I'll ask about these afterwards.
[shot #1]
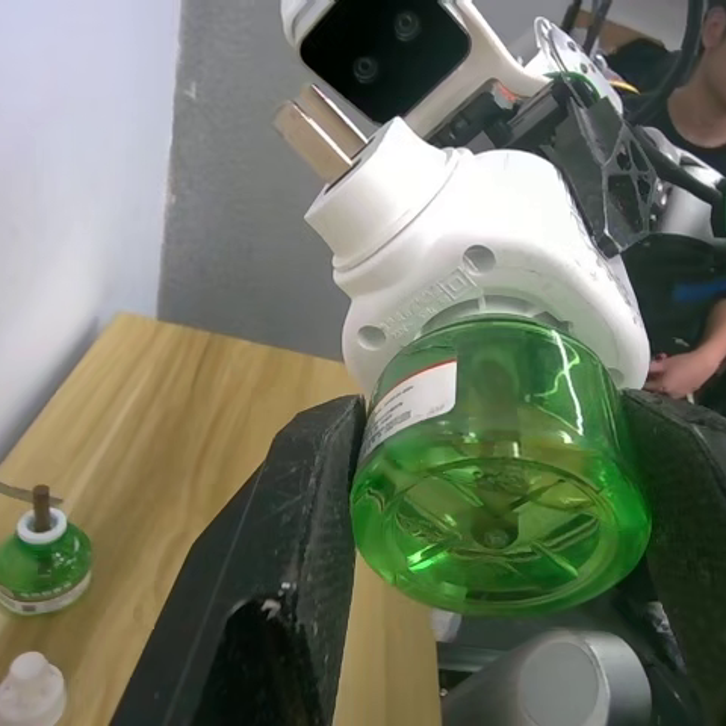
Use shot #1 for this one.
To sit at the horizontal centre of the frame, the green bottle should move left.
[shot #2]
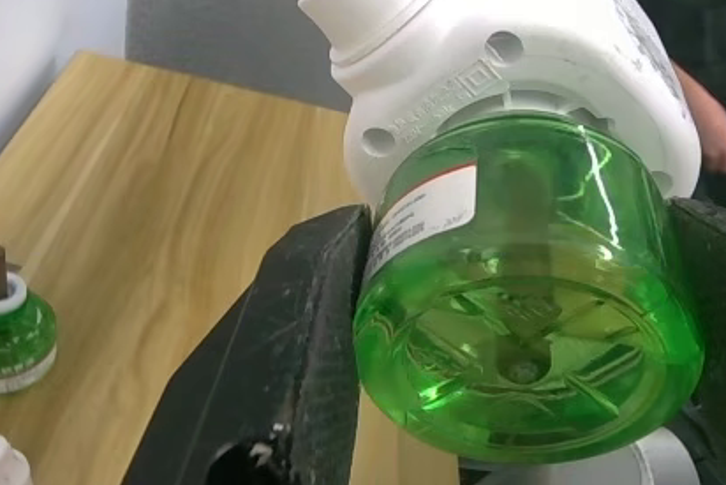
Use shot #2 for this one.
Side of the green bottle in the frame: right.
